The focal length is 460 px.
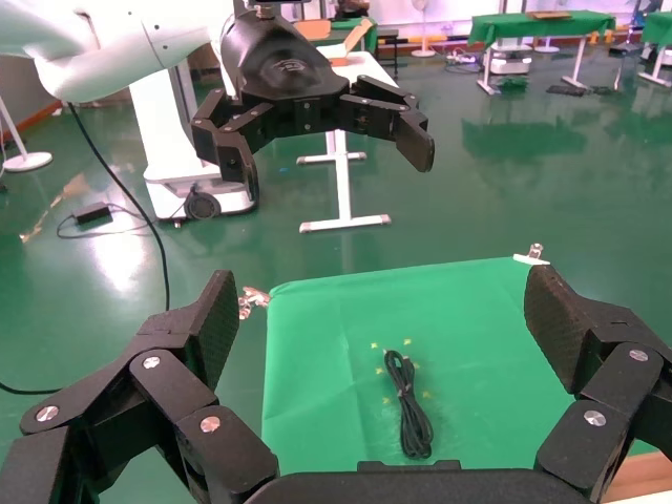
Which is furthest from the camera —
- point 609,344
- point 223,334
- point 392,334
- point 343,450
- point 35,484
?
point 392,334

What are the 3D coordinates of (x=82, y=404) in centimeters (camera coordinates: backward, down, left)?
(-9.1, 3.0, 5.0)

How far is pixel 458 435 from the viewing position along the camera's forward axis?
651 mm

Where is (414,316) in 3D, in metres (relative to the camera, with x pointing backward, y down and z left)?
(-0.874, 0.124, -0.151)

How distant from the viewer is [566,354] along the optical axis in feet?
0.396

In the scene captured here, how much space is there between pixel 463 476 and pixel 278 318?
0.832 metres

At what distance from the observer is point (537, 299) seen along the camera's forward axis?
0.455ft

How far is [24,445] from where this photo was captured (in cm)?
8.0

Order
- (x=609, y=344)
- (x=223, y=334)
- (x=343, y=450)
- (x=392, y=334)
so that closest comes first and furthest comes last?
(x=609, y=344)
(x=223, y=334)
(x=343, y=450)
(x=392, y=334)

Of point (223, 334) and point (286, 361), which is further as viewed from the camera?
point (286, 361)

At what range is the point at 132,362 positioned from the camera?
102 mm

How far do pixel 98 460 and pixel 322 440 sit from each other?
23.98 inches

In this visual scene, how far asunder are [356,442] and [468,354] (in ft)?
0.849

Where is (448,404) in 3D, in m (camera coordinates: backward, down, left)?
(-0.697, 0.236, -0.174)

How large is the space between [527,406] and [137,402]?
70.7 centimetres

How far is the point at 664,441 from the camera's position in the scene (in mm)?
93

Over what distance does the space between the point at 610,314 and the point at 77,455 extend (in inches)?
4.91

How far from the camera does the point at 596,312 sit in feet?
0.381

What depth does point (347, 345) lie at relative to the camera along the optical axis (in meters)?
0.816

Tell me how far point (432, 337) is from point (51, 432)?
78.4 cm

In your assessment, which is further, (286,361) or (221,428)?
(286,361)

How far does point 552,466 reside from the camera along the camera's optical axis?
0.227 ft

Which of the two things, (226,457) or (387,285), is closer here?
(226,457)
